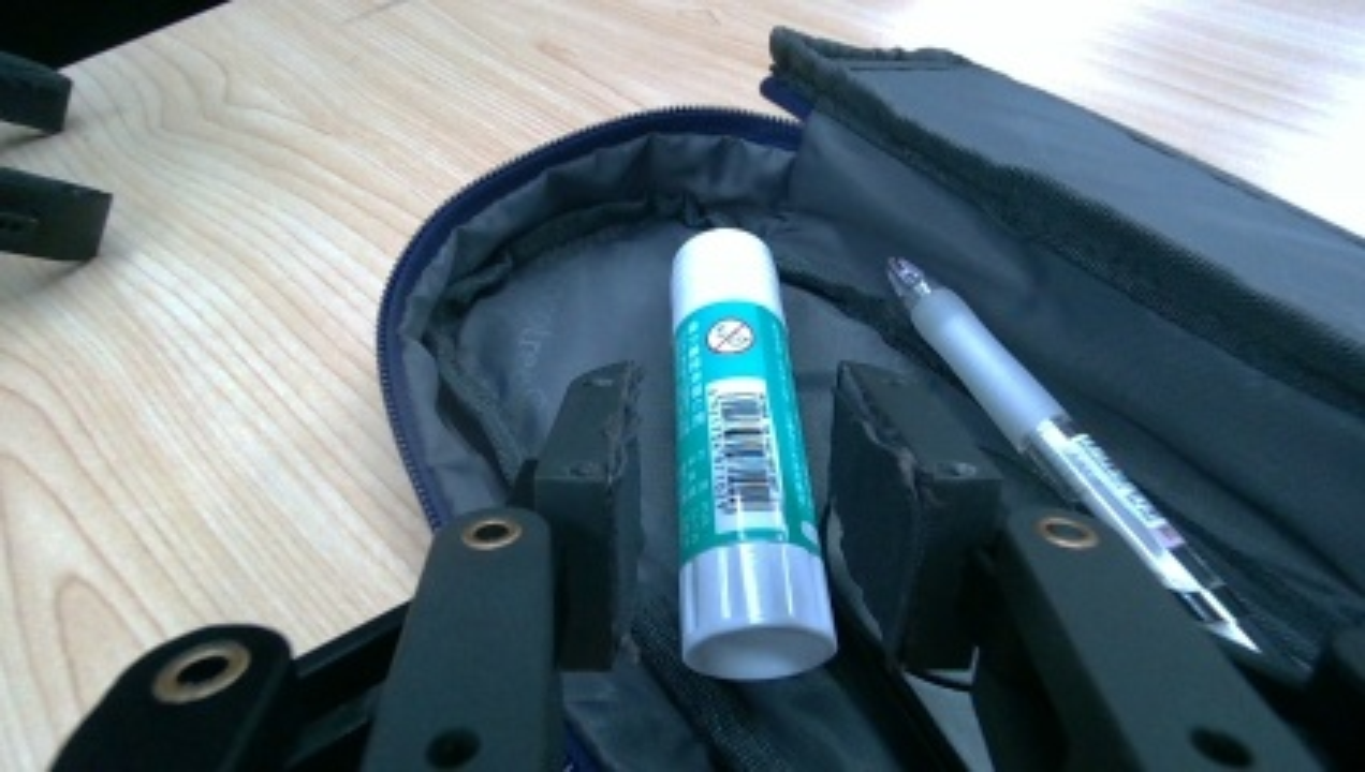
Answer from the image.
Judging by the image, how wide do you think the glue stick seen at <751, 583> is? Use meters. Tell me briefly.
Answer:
A gripper closing on the glue stick seen at <751, 583> needs an opening of about 0.019m.
